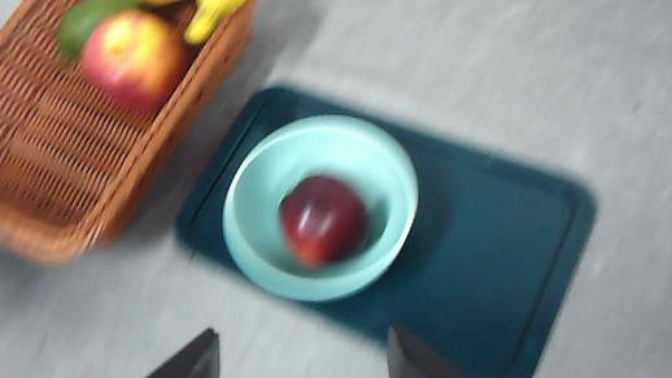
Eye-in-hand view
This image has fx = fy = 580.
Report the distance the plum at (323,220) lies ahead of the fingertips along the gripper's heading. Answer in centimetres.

23.0cm or so.

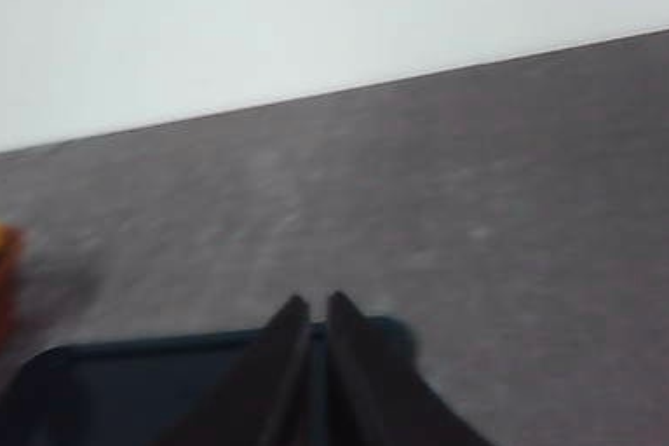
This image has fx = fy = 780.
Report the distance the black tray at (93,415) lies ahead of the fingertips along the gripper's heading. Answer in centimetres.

27.7cm or so.

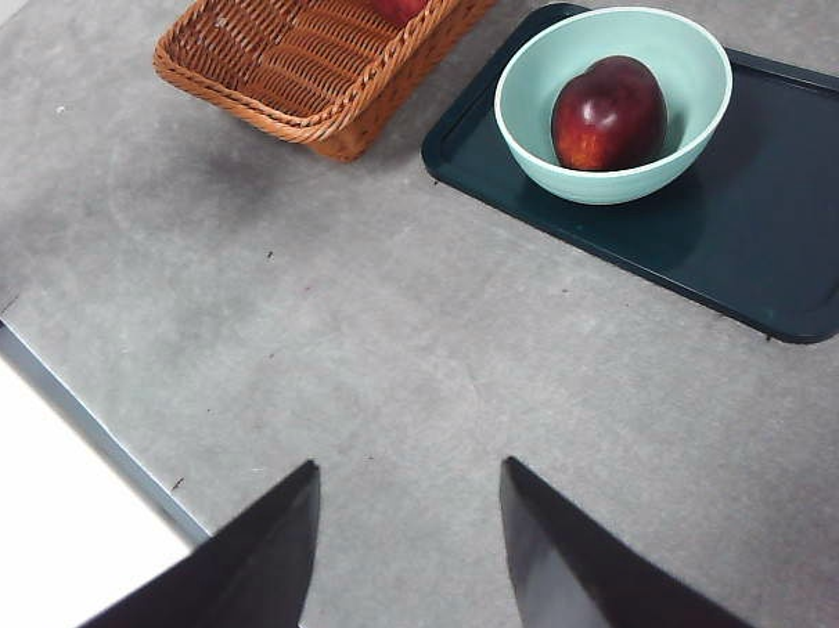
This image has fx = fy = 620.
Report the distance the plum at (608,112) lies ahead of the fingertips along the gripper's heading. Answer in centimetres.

24.4cm or so.

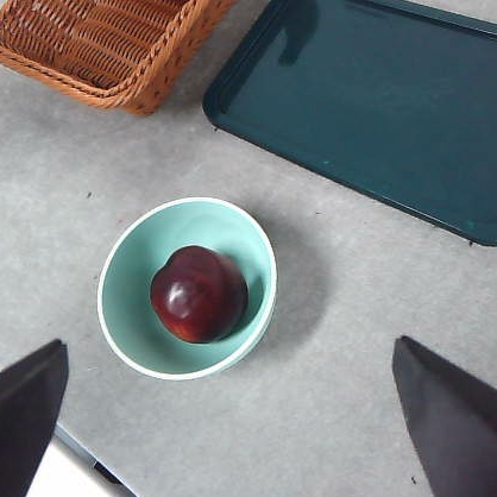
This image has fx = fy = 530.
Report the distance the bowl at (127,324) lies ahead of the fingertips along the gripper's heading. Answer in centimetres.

21.7cm or so.

